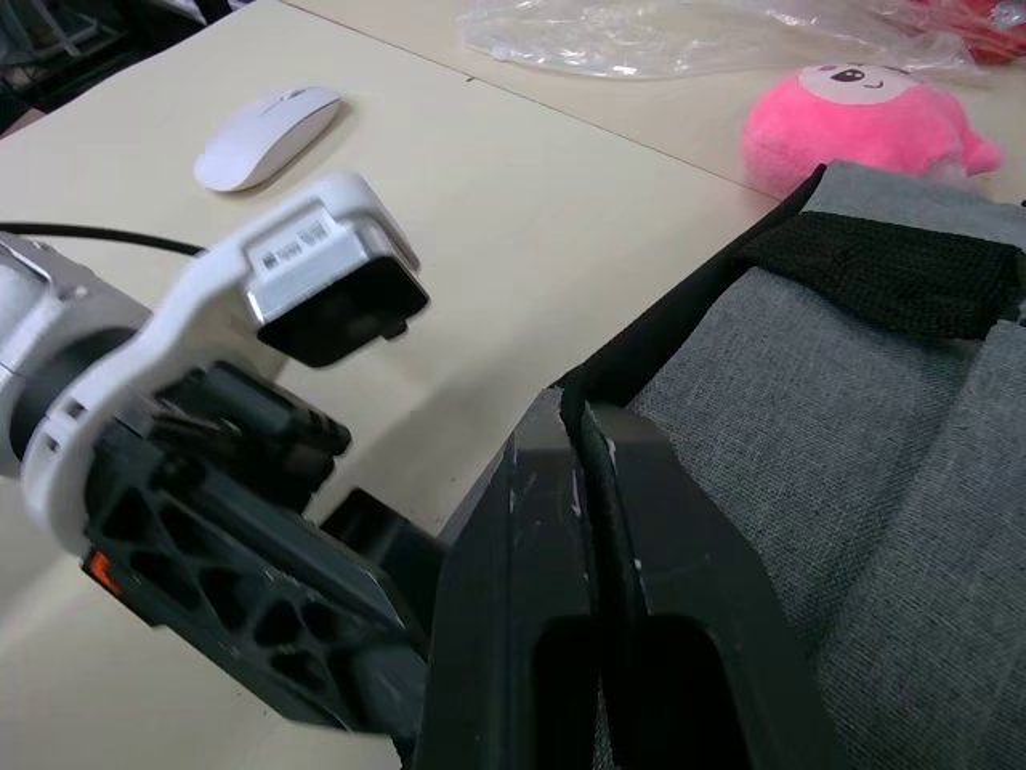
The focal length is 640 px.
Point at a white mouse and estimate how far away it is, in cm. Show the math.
Location: (265, 135)
Edge pixels: (205, 185), (322, 87)
Span in pixels = √((322 - 205)² + (185 - 87)²) = 153 px
True span ≈ 10.5 cm
Depth = focal length × true span / span in pixels = 640 × 10.5 / 153 = 43.9 cm
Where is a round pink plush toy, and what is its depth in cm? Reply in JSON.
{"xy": [860, 113], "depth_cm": 25.4}
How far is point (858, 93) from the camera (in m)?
0.257
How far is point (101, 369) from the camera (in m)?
0.146
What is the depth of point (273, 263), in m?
0.152
